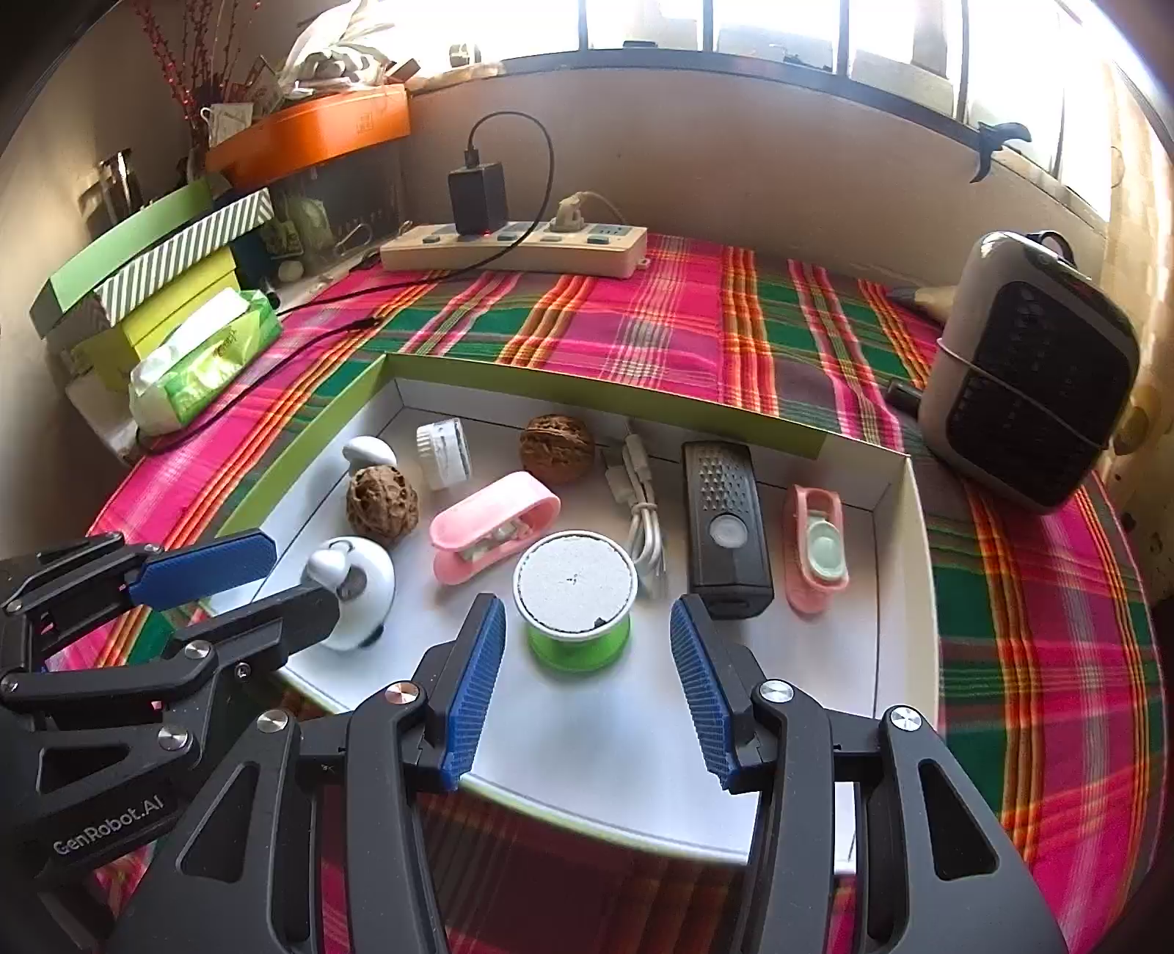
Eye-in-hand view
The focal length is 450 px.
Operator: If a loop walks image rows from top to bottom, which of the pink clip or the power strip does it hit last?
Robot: the pink clip
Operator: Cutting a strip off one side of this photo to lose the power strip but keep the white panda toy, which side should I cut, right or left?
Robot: right
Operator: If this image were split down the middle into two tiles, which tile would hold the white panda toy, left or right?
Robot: left
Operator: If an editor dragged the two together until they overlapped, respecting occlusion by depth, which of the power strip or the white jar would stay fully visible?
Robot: the white jar
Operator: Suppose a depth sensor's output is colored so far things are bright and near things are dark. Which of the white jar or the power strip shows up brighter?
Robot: the power strip
